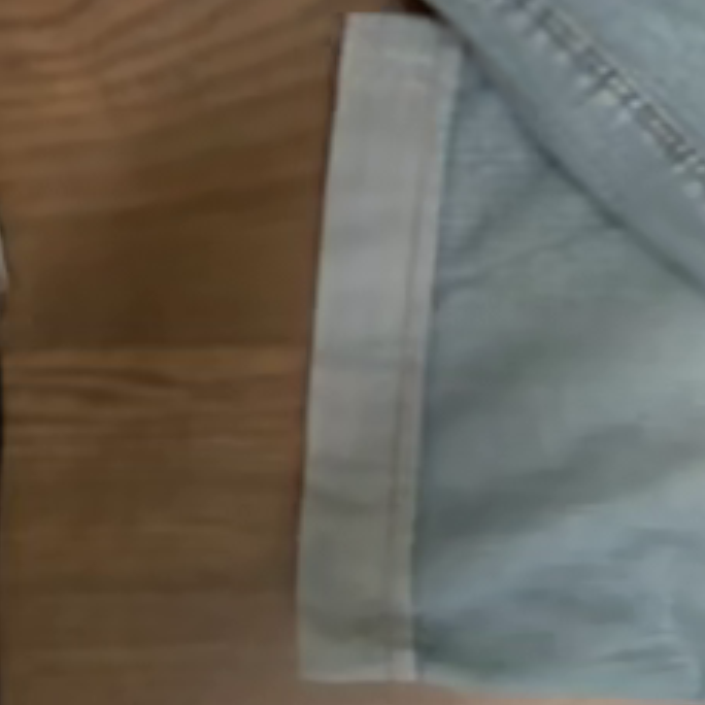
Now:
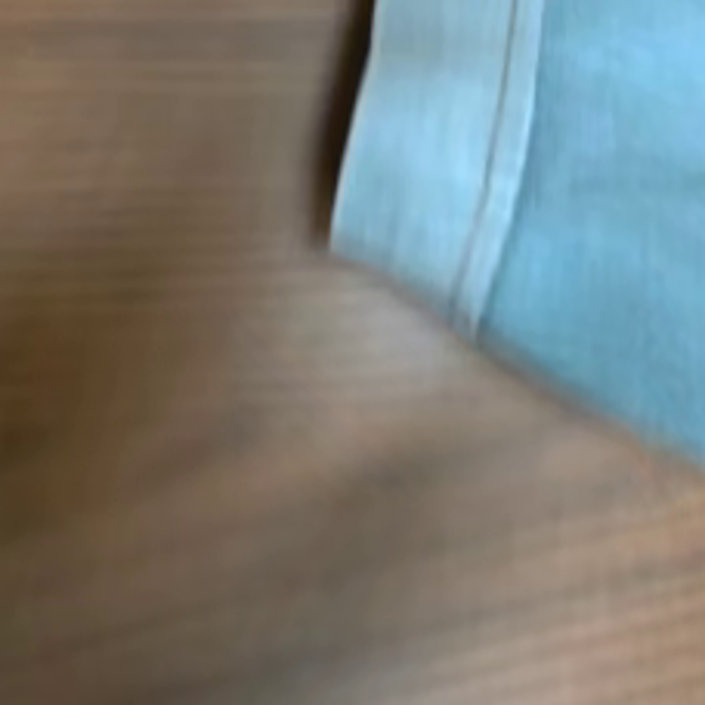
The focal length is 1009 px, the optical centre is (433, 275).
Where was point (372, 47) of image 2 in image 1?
out of view
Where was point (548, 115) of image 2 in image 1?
out of view
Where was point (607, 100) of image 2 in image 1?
out of view
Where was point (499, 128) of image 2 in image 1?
out of view
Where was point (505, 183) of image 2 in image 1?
out of view
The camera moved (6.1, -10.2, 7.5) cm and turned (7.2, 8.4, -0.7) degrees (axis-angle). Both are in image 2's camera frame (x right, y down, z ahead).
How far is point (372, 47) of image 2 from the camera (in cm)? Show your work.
Same point in image 1: out of view, so can't triangulate
Estimated depth ≈ 23.1 cm
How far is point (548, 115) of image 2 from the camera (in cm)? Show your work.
Same point in image 1: out of view, so can't triangulate
Estimated depth ≈ 23.7 cm
